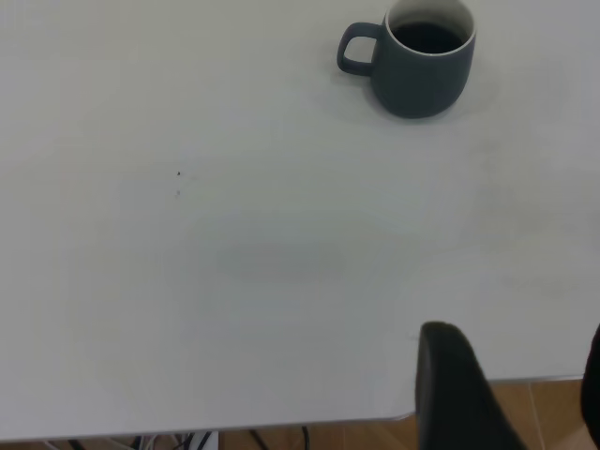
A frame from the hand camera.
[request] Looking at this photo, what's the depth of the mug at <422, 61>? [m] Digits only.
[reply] 0.496
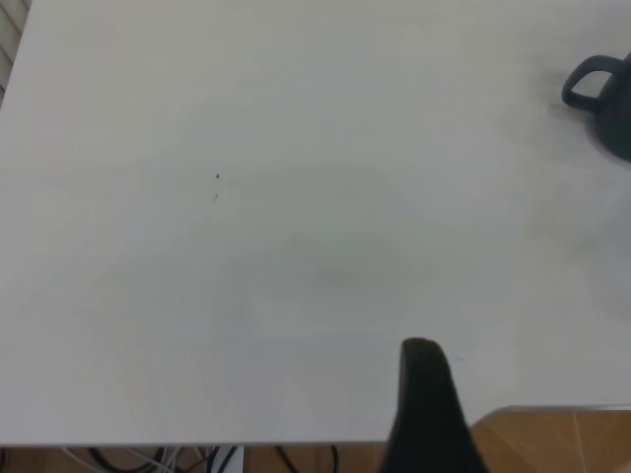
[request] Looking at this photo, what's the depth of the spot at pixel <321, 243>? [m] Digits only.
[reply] 0.520
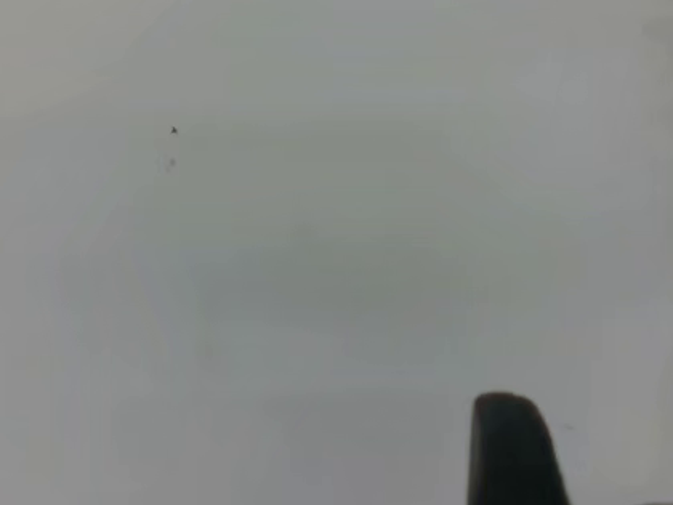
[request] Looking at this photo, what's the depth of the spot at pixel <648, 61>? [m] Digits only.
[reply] 0.562
